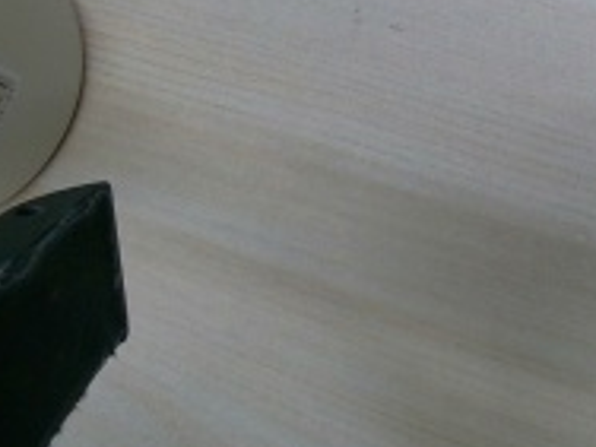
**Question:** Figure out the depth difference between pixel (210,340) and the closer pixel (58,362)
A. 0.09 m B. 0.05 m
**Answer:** A

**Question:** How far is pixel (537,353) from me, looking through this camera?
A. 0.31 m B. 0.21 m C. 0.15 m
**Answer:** C

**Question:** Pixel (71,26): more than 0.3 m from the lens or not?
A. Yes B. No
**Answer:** B

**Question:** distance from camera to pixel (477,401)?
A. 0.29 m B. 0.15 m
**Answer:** B

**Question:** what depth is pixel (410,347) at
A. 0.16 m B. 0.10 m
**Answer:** A

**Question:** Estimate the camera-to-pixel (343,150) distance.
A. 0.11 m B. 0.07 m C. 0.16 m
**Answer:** C

